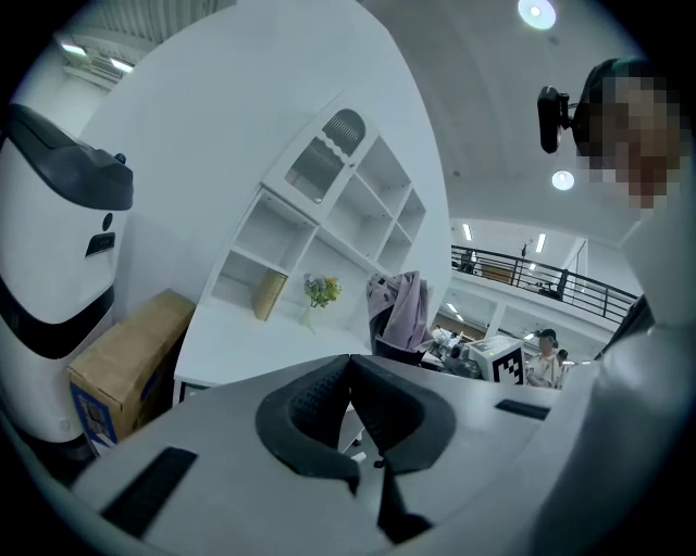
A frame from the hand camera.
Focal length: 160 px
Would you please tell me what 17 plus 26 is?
43

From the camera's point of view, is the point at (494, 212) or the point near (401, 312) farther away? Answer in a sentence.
Ranking the point near (401, 312) and the point at (494, 212) by depth, the farther comes out as the point at (494, 212).

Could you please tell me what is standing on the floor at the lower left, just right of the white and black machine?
It is a brown cardboard box.

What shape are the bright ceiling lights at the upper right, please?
Round

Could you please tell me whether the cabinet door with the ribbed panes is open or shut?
Shut

